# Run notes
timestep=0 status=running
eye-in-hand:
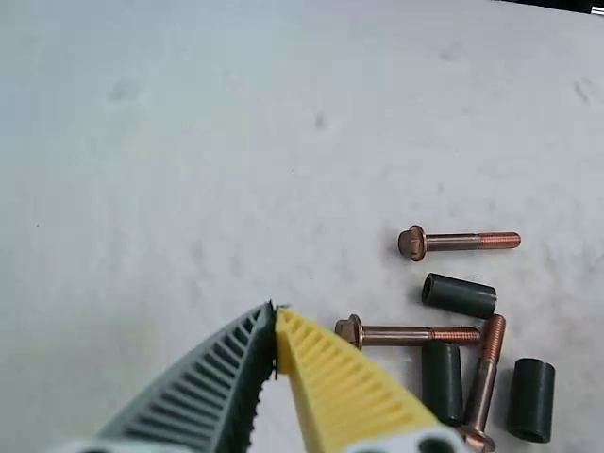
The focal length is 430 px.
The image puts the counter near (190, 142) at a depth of 31 cm.
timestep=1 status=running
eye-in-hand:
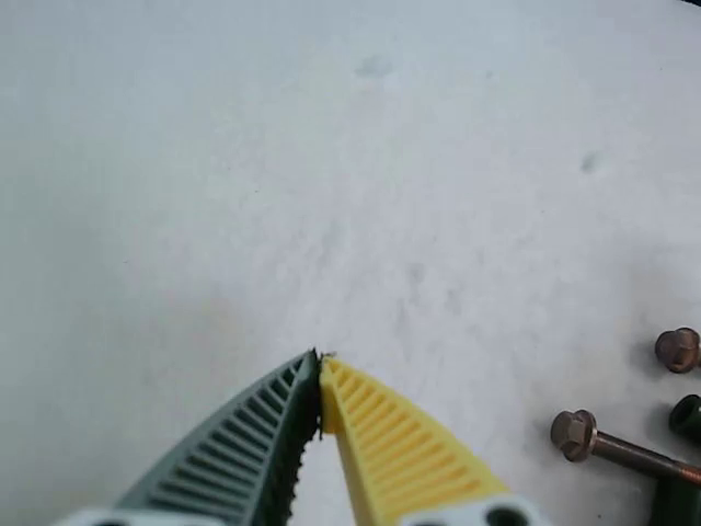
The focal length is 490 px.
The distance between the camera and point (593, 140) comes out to 29 cm.
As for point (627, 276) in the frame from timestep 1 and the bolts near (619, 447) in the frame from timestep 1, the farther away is point (627, 276) in the frame from timestep 1.
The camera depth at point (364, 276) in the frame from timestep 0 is 25 cm.
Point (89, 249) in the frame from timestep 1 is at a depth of 22 cm.
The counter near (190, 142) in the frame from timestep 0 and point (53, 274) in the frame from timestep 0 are 12 cm apart.
